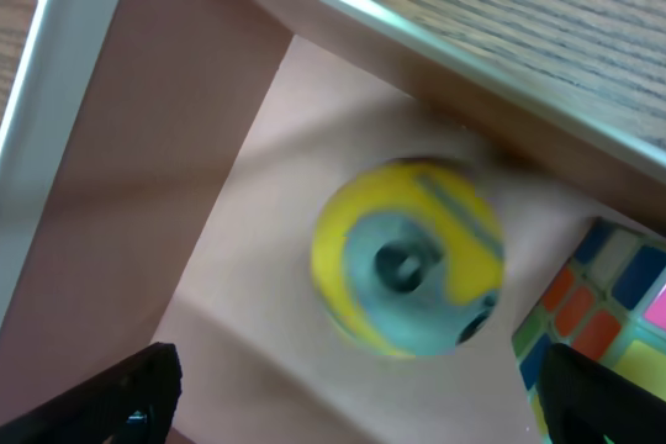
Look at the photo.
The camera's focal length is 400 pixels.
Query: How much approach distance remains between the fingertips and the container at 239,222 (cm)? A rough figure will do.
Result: 8 cm.
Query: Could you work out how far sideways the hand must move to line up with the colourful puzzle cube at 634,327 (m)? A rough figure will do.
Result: Right by 0.06 m.
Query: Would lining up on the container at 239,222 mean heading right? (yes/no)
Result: No.
